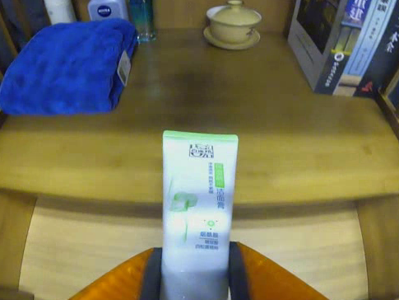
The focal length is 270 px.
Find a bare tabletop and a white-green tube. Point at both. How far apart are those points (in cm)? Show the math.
Bare tabletop: at (286, 108), depth ≈ 34.2 cm
White-green tube: at (200, 208), depth ≈ 13.0 cm
Offset in the image plane ≈ 15.0 cm
Depth offset = 34.2 - 13.0 = 21.2 cm
Total distance = √(offset in the image plane² + depth offset²) = √(15.0² + 21.2²) = 26.0 cm
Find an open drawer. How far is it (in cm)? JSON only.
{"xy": [72, 249], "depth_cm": 34.0}
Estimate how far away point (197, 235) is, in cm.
12.8
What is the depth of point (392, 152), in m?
0.289
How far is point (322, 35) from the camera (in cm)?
31.3
